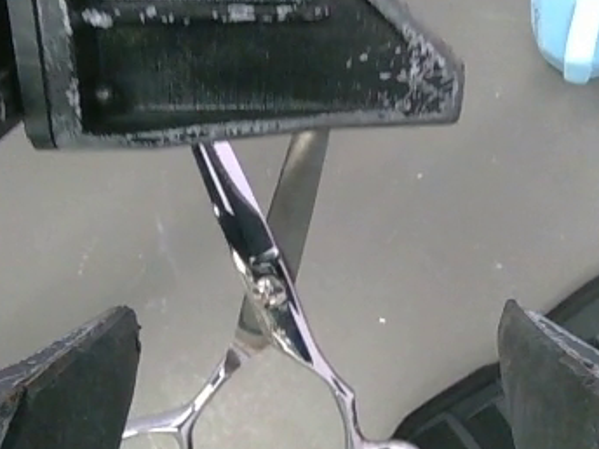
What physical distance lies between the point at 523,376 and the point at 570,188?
342 mm

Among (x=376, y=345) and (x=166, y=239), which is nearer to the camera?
(x=376, y=345)

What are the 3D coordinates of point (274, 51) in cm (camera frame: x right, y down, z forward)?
(-0.5, -3.4, 13.5)

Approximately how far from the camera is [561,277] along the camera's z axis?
420 millimetres

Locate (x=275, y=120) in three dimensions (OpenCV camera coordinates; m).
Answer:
(-0.005, -0.021, 0.138)

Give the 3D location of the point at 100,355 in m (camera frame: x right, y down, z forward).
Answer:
(-0.036, 0.024, 0.127)

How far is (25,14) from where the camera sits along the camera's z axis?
116mm

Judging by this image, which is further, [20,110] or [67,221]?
[67,221]

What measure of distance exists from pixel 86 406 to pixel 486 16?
0.476 meters

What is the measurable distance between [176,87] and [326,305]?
33.2cm

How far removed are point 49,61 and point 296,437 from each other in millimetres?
347

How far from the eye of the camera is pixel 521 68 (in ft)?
1.606

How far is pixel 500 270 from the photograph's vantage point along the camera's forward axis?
0.432 meters

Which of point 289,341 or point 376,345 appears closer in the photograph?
point 289,341

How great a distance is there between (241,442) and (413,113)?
33.7cm

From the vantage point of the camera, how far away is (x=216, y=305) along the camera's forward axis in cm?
47.6

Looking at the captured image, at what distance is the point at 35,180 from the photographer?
56.7 cm

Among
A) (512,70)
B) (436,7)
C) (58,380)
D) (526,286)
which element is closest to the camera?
(58,380)

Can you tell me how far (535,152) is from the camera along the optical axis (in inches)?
18.09

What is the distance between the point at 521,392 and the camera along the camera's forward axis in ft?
0.439

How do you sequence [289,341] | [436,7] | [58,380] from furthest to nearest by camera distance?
[436,7], [289,341], [58,380]

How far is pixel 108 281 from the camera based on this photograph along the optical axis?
508 mm

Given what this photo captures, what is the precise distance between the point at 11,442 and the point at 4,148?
550mm
